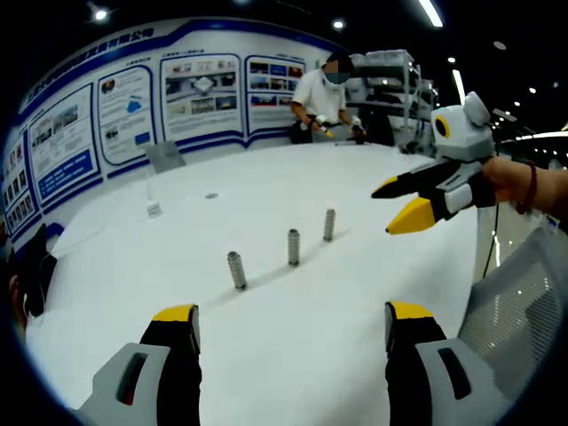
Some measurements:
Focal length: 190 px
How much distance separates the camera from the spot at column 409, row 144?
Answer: 122.1 cm.
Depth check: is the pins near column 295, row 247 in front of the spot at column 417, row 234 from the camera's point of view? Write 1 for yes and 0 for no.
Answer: 1
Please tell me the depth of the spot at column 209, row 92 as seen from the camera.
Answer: 166.4 cm.
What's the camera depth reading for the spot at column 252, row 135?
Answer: 225.1 cm.
